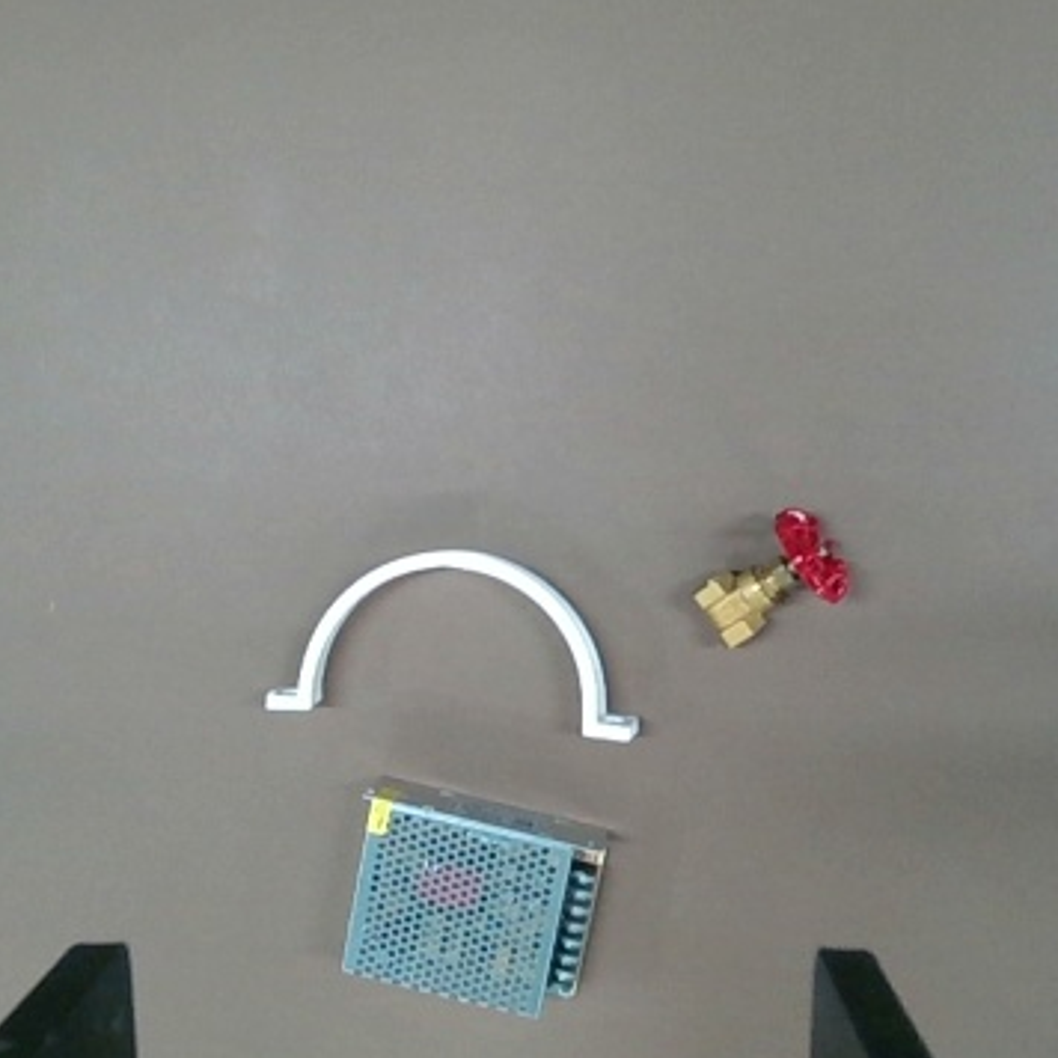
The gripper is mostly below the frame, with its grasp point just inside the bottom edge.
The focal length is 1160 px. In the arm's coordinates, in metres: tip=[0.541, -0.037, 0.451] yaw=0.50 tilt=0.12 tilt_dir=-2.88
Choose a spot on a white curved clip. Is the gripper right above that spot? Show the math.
White curved clip: at (604, 726)
Where the gripper would land: (629, 641)
Error right in the picture ≈ -0.013 m
Error up in the picture ≈ -0.042 m
Picture right, in the arm's axes = (cos(yaw), sin(yaw)) = (cos(0.50), sin(0.50)) = (0.878, 0.479)
Picture up, in the arm's axes = (-sin(yaw), cos(yaw)) = (-0.479, 0.878)
Move = error right × picture right + error up × picture up = -0.013 × (0.878, 0.479) + (-0.042) × (-0.479, 0.878) = (0.009, -0.043) m
Target = tip + move = (0.541, -0.037) + (0.009, -0.043) = (0.550, -0.080) m
Length of the move = √(0.009² + (-0.043)²) = 0.044 m
Lined up (within 0.02 m)? 0.044 ≥ 0.02, so no
